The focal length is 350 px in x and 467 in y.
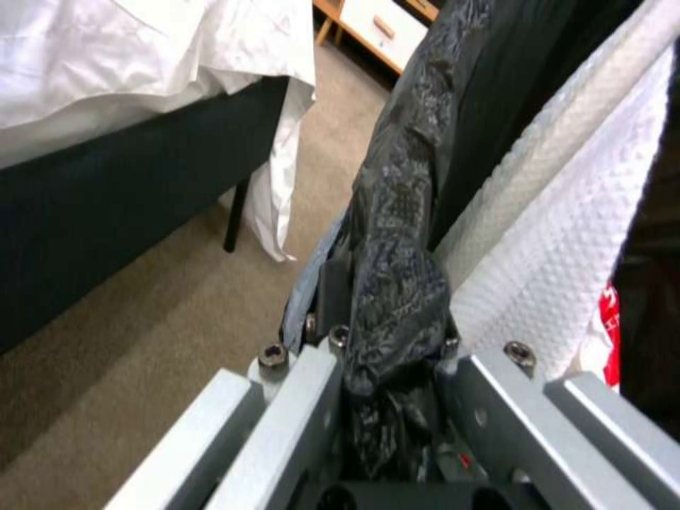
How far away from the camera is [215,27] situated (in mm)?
399

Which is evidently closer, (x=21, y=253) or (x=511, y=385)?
(x=511, y=385)

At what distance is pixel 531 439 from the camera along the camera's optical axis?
6.9 centimetres

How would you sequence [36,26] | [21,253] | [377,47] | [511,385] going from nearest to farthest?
[511,385] → [36,26] → [21,253] → [377,47]

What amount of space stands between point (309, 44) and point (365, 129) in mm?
1044

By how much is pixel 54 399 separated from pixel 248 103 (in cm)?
43.9

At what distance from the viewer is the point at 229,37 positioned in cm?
42.5

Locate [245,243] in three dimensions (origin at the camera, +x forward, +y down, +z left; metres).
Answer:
(0.847, -0.019, 0.227)

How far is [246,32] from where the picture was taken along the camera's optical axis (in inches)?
17.48

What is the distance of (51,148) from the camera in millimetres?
306

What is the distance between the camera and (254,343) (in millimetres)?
704

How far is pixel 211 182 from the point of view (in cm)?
55.9

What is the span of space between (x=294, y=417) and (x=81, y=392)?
60.5 cm

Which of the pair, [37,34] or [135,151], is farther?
[135,151]

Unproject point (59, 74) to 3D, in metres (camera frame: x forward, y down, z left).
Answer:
(0.264, -0.103, 0.213)

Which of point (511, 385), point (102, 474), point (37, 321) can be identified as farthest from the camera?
point (102, 474)

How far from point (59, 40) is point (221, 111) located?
246 mm

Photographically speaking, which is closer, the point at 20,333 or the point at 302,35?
the point at 20,333

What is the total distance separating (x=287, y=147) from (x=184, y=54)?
407 mm

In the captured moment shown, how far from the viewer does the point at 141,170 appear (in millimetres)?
407

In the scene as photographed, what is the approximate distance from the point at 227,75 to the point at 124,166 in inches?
6.27

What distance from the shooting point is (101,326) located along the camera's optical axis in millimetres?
590

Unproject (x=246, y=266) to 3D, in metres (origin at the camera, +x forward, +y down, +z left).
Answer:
(0.803, 0.023, 0.214)
